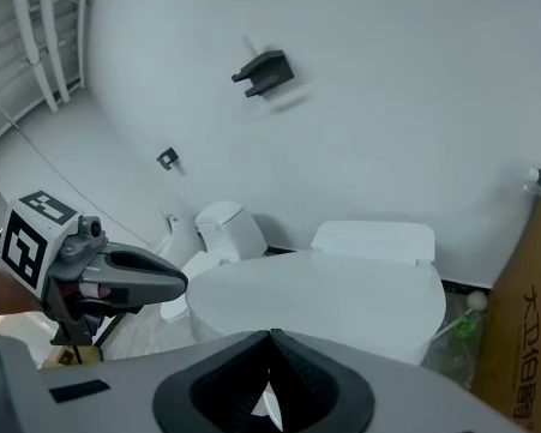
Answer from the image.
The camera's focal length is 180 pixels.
The z-distance from the camera to point (174, 162) is 4.7 feet.
The z-distance from the camera to point (134, 338) is 4.5 feet.
The z-distance from the camera to point (154, 121) is 3.9 feet.
The z-distance from the camera to point (136, 175) is 6.5 feet.
The z-distance from the camera to point (302, 138) is 2.2 feet.
The z-distance from the camera to point (186, 184) is 5.2 feet.
The camera's distance to point (134, 194) comes out to 6.5 feet.
The 3D distance between point (136, 175) and point (154, 121) comes to 3.8 feet.
